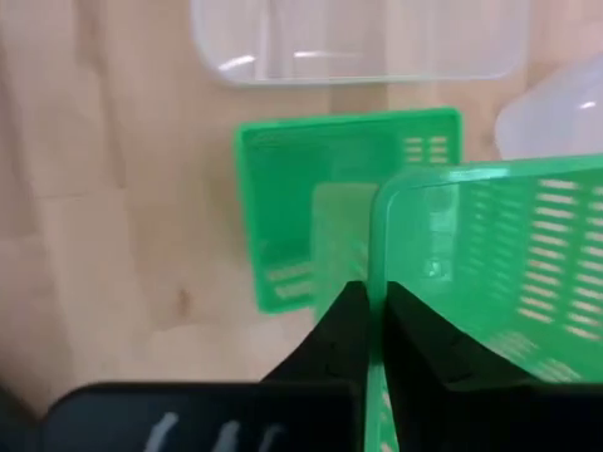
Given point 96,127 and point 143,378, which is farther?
point 143,378

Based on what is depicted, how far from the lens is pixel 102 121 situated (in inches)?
9.61

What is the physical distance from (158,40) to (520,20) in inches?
11.21

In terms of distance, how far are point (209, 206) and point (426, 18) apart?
211 millimetres

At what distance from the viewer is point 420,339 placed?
0.069m

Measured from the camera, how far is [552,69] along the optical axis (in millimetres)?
347

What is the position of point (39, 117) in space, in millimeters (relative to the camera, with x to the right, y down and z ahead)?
(-144, -60, 234)

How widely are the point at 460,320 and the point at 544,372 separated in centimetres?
4.3

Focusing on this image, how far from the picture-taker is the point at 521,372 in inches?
2.33

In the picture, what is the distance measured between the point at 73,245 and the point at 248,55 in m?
0.158

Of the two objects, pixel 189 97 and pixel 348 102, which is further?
pixel 348 102

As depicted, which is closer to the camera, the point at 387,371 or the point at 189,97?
the point at 387,371

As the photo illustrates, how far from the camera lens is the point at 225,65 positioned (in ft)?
0.850

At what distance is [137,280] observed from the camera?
270mm

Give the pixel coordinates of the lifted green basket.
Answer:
(530, 265)

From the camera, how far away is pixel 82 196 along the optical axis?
24.9 centimetres

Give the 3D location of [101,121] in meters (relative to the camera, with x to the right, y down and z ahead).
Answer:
(-0.116, -0.061, 0.244)

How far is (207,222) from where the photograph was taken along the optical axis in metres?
0.276
